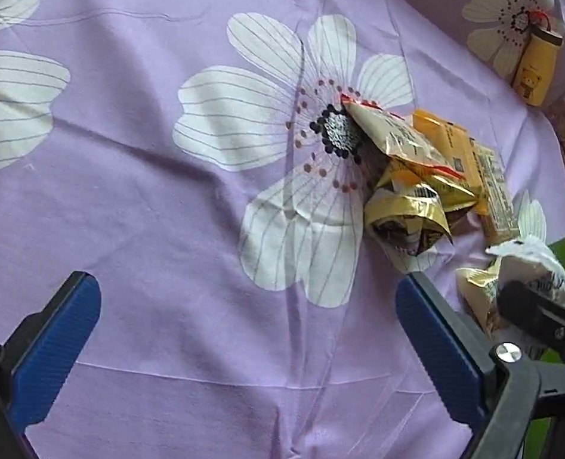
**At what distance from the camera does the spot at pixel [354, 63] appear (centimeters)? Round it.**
About 30 centimeters.

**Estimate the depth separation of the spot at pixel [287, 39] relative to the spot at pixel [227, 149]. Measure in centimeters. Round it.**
About 5 centimeters.

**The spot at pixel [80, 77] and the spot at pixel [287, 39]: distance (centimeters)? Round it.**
About 17 centimeters.

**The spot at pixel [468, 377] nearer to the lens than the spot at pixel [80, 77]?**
Yes.

